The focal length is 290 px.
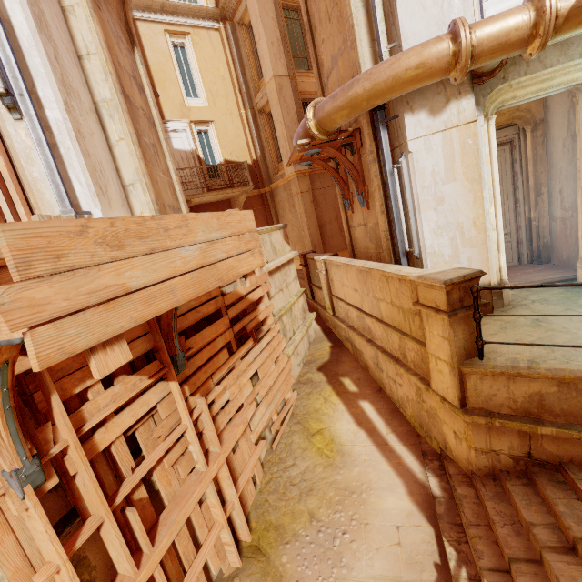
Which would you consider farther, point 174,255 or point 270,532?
point 270,532

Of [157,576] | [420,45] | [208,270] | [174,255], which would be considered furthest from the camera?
[420,45]

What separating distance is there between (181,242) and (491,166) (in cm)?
529

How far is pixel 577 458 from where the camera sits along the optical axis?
11.2 feet

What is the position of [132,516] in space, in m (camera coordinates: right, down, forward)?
(-1.53, 2.17, 2.81)

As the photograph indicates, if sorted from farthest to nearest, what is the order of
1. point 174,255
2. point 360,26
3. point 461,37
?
point 360,26 → point 461,37 → point 174,255

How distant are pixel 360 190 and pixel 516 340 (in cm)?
391

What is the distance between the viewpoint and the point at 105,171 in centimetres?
427

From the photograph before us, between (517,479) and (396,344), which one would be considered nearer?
(517,479)

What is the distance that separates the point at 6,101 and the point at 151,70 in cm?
1280

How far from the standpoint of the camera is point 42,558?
2285mm

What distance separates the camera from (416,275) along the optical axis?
410 centimetres

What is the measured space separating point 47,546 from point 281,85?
14953 millimetres

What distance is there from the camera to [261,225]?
52.9 ft

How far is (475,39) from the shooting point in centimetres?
377

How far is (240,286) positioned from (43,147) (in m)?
3.25

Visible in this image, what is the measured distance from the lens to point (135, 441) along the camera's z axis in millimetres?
3359

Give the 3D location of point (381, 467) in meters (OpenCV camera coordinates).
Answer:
(1.59, 3.11, 5.12)

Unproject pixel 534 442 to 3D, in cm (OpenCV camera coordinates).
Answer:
(302, 188, 362)

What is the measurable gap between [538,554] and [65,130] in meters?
7.26

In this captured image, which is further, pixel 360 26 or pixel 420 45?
pixel 360 26

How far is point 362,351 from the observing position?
297 inches

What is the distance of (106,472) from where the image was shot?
2834 mm
